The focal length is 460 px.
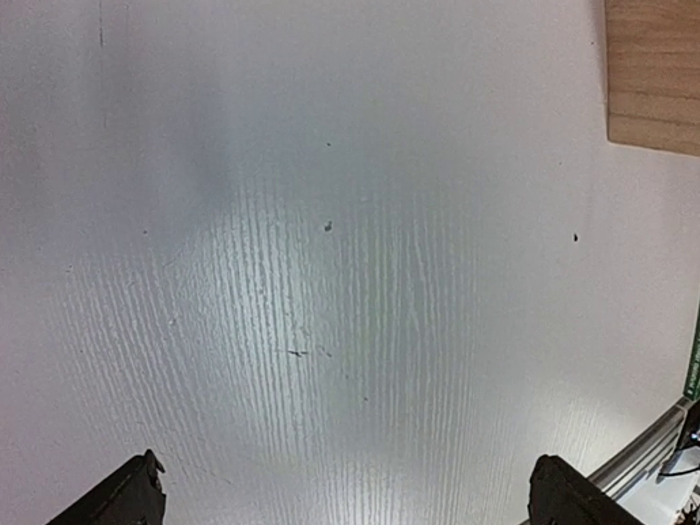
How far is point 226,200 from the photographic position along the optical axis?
18.0 centimetres

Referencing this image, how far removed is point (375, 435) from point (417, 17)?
224 mm

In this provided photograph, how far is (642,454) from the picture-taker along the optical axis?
0.48 m

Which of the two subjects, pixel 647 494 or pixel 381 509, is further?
pixel 647 494

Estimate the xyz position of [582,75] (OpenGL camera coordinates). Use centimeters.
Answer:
(14.9, 11.9, -25.4)

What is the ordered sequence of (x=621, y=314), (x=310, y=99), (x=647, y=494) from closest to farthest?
(x=310, y=99)
(x=621, y=314)
(x=647, y=494)

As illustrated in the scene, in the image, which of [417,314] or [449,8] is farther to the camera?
[417,314]

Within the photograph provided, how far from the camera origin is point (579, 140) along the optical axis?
26.8 centimetres

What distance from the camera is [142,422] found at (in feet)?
0.62

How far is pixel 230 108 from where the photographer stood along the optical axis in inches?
6.70

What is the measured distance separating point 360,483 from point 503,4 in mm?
289

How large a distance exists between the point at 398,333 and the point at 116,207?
15.1 cm

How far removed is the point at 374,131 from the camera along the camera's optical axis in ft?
0.66

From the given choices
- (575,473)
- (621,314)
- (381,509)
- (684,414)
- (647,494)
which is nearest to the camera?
(575,473)

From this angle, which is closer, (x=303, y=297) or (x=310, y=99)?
(x=310, y=99)

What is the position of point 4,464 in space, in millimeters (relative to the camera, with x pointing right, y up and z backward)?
(-162, -96, -162)

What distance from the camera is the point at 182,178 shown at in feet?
0.56

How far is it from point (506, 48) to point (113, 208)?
20.8 centimetres

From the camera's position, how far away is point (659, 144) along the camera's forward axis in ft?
0.81

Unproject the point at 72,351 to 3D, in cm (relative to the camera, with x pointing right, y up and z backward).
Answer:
(-11.5, -3.8, -16.7)

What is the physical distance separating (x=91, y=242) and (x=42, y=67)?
0.07m

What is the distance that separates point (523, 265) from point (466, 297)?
4.7cm

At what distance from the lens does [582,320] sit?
32.3cm
